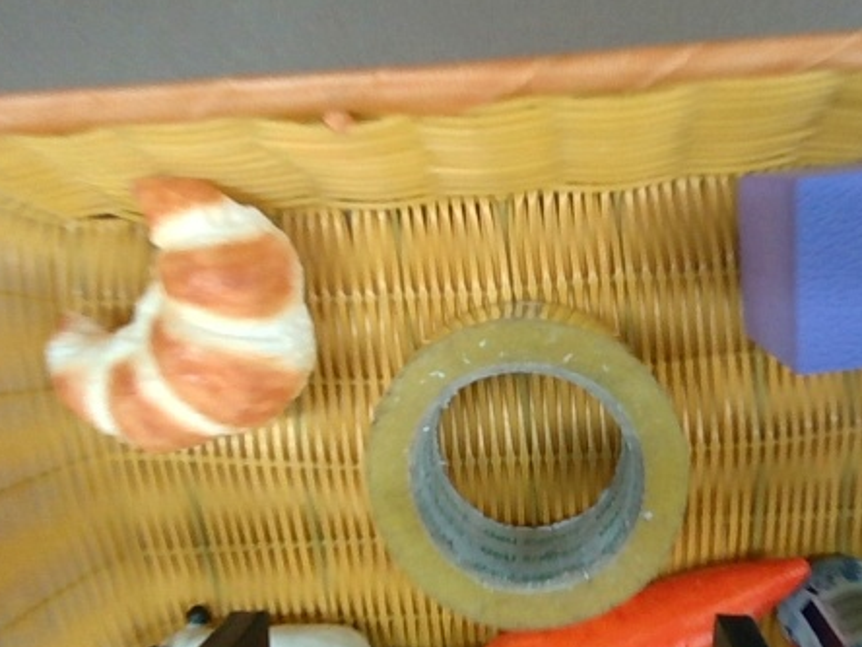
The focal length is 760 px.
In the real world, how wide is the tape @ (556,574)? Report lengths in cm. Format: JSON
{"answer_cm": 11.0}
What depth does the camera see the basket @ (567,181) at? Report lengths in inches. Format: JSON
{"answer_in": 10.9}
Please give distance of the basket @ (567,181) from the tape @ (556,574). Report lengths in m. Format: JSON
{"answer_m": 0.144}
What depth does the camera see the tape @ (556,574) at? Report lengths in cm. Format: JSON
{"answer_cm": 27.4}
